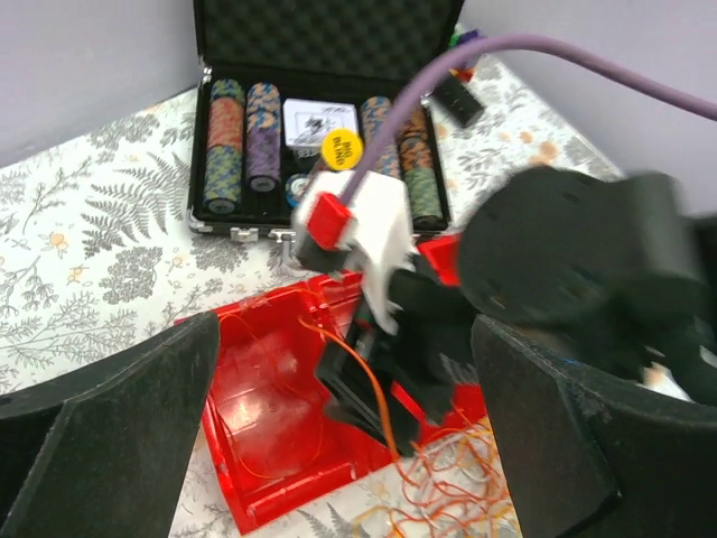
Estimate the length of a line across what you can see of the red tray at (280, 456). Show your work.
Real span: about 18.2 cm
Edges: (270, 291), (307, 501)
Span in the image = sqrt((307 - 270)^2 + (501 - 291)^2) = 213 px
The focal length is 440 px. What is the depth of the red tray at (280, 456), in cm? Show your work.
Depth = focal length * real span / span in the image = 440 * 18.2 / 213 = 37.6 cm
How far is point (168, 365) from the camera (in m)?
0.108
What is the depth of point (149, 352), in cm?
10.4
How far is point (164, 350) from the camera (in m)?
0.107
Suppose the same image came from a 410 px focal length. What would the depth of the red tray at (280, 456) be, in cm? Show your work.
Depth = focal length * real span / span in the image = 410 * 18.2 / 213 = 35.0 cm
